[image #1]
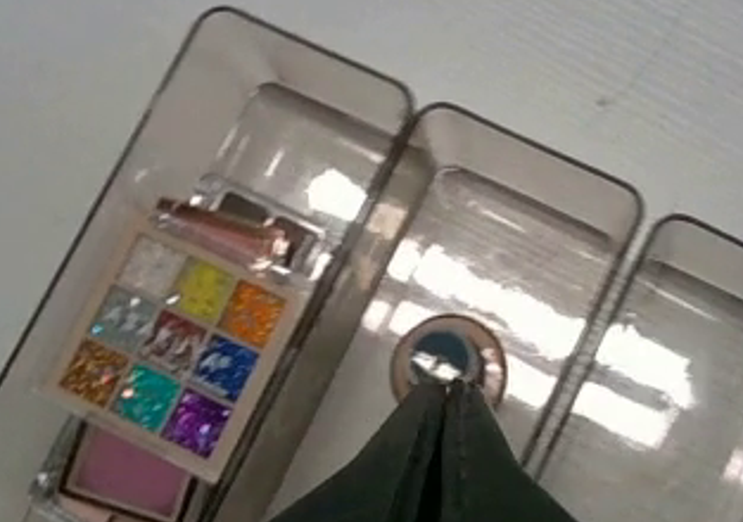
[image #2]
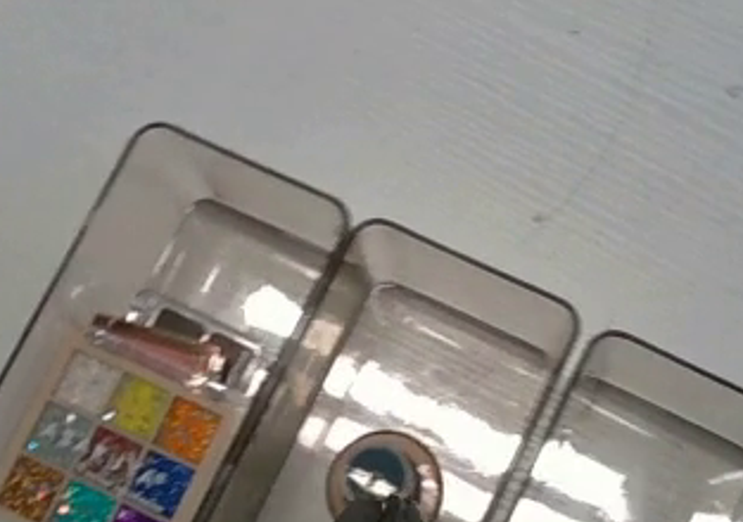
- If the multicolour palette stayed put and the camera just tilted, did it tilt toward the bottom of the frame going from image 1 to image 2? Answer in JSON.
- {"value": "no"}
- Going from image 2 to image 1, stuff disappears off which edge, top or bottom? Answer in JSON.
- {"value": "top"}
